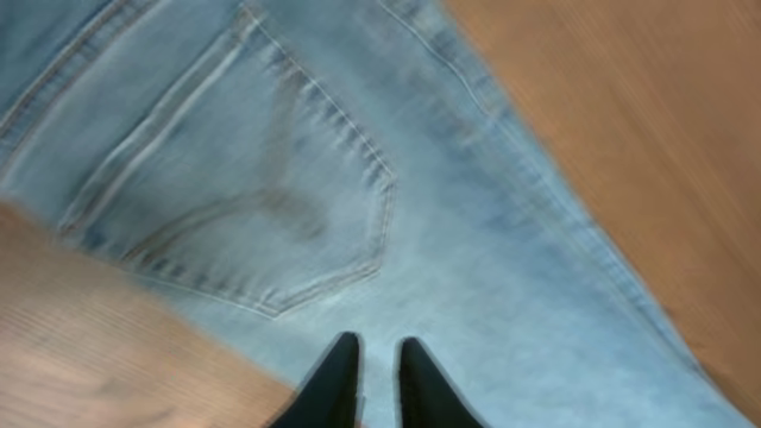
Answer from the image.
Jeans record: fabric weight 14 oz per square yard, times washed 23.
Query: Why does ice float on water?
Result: Ice floats because it is less dense than liquid water.
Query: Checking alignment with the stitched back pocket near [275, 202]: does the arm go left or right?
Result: left
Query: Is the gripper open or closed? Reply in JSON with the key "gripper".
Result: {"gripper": "open"}
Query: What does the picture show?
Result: A pair of light blue jeans lies on a brown wood-look surface, with two dark gripper fingertips at the bottom edge.
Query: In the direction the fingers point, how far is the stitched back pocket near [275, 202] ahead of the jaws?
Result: ~14.4 cm
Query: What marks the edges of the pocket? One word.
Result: Stitching
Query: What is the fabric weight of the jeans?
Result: 14 oz per square yard
